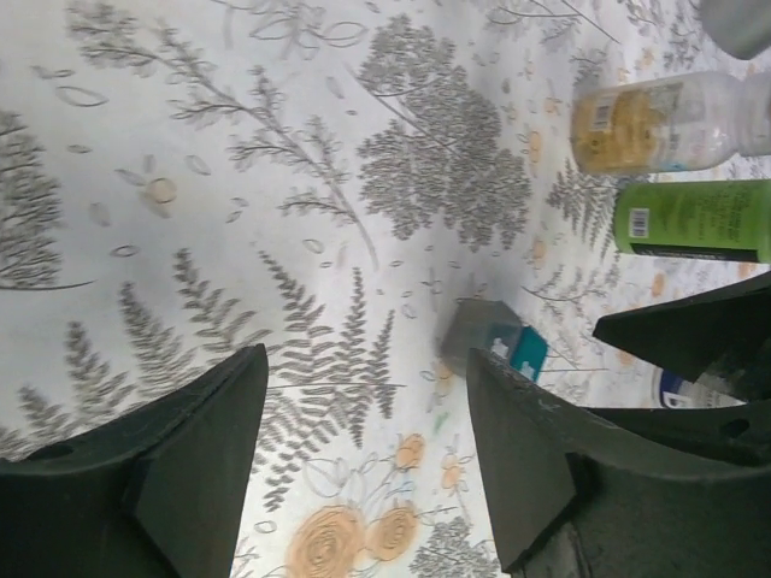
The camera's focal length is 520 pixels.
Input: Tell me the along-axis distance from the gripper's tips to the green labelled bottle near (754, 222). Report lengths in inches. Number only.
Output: 5.4
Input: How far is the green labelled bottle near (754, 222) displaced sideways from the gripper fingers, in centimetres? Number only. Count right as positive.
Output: 21.9
